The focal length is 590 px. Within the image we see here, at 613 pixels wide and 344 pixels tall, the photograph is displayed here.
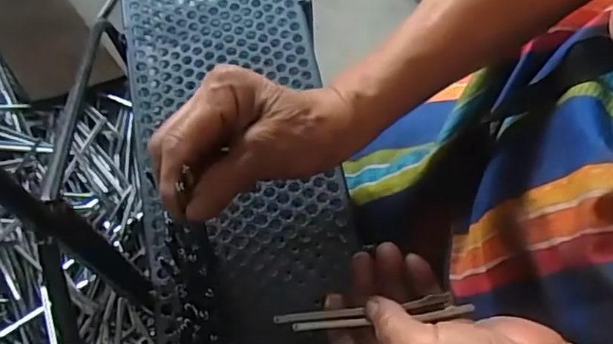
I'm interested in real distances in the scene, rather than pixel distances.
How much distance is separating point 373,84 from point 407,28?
0.145 ft

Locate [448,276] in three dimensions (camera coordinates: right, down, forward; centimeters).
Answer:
(11.4, 8.4, 47.1)

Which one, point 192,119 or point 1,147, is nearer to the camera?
point 192,119

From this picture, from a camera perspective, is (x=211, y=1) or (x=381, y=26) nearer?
(x=211, y=1)

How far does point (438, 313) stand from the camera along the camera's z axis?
1.131ft

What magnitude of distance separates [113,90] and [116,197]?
105 mm

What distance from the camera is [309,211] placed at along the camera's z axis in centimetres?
40.8

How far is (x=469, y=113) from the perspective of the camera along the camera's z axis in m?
0.462

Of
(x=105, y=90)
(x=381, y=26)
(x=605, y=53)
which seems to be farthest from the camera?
(x=381, y=26)

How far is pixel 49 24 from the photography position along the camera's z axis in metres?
0.545

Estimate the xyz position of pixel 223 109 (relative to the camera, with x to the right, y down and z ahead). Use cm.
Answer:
(-4.4, -3.3, 31.1)

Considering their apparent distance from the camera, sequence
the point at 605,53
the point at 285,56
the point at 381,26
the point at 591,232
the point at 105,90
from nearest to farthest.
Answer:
1. the point at 591,232
2. the point at 605,53
3. the point at 285,56
4. the point at 105,90
5. the point at 381,26

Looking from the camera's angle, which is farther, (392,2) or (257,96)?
(392,2)

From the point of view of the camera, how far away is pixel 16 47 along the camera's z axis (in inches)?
20.43

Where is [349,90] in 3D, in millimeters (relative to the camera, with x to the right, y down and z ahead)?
(25, -48, 347)

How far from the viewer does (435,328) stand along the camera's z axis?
29.8 centimetres

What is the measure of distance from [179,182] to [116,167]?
21.9 centimetres

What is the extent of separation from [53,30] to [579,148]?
0.458 meters

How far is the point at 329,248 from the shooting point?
399 millimetres

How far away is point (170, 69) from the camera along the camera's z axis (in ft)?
1.502

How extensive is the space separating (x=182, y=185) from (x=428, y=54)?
0.161 meters

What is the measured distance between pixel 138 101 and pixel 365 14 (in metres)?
0.847

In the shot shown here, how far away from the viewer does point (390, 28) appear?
1214 mm
